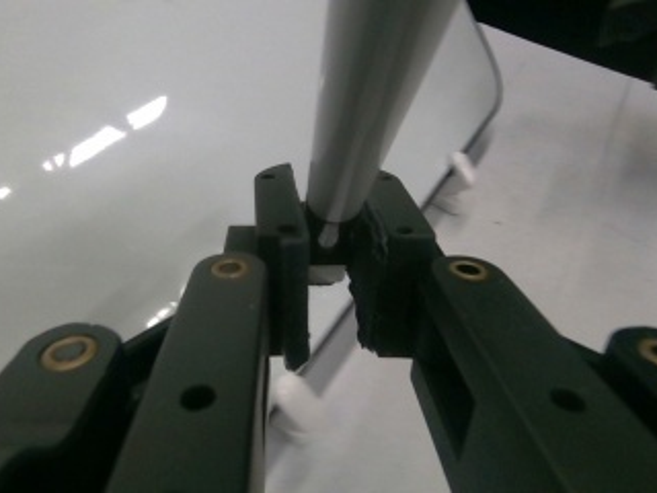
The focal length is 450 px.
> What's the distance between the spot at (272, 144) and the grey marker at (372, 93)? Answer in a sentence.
The distance separating the spot at (272, 144) and the grey marker at (372, 93) is roughly 11.2 centimeters.
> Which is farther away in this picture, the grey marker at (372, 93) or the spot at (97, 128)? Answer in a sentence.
Comparing the spot at (97, 128) and the grey marker at (372, 93), the more distant object is the spot at (97, 128).
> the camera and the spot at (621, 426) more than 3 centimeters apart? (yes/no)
yes
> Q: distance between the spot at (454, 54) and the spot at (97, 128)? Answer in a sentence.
The 3D distance between the spot at (454, 54) and the spot at (97, 128) comes to 23.8 centimeters.
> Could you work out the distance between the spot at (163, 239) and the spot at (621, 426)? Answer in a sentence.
Going straight from the spot at (163, 239) to the spot at (621, 426) covers 12.0 centimeters.
